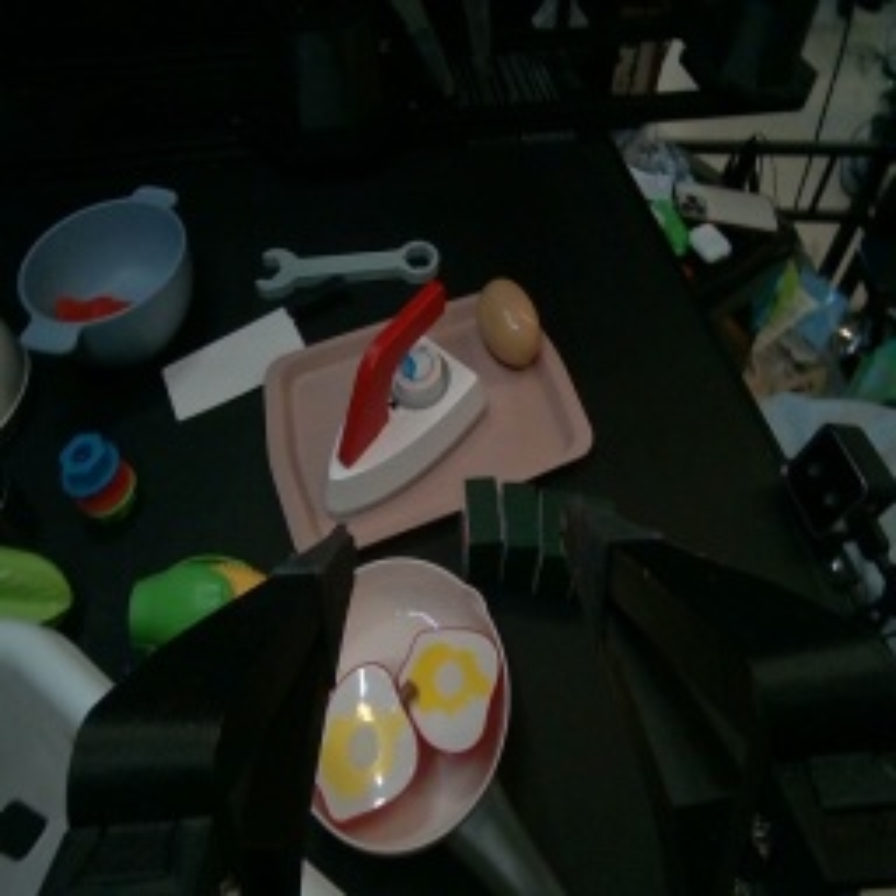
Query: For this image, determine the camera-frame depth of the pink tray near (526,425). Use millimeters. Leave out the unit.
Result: 400
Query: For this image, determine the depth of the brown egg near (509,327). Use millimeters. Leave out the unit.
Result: 411
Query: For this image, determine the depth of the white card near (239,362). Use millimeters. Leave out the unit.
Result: 429
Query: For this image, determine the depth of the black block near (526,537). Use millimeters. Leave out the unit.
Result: 313
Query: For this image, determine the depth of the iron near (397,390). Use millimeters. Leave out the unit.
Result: 374
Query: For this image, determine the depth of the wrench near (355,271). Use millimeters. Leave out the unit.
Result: 476
